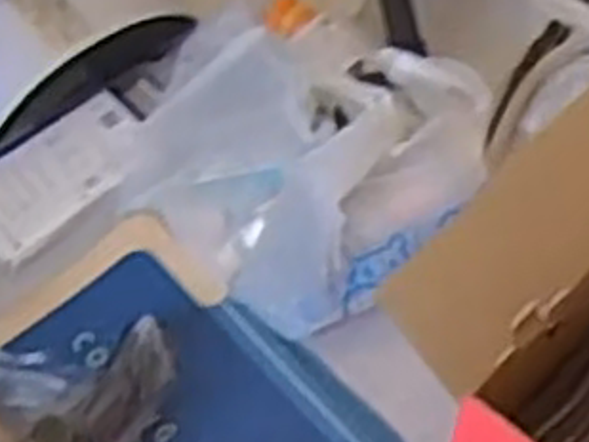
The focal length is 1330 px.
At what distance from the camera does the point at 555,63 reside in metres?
1.435

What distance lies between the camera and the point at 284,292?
1270 mm

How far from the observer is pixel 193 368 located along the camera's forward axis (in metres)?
1.263

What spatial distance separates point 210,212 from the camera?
1345 millimetres

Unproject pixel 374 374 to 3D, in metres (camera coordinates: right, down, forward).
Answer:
(0.076, 0.145, 1.252)

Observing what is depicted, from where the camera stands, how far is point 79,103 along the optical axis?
140.8cm

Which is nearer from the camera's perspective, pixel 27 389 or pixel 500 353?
pixel 500 353

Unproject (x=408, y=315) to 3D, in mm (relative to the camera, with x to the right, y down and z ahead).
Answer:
(84, 70, 977)

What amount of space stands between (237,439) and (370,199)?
266 millimetres

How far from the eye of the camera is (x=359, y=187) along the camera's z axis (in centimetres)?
128.2

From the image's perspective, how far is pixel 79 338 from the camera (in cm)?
128.5

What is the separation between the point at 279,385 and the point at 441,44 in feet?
1.787

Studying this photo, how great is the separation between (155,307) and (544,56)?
49.5cm

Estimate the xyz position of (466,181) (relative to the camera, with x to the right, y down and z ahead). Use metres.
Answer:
(0.173, -0.039, 1.353)

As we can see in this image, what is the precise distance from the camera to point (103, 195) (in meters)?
1.360

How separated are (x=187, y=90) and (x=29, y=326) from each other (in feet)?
0.934

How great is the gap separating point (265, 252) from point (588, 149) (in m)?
0.360

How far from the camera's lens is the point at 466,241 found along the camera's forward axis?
1.004 metres
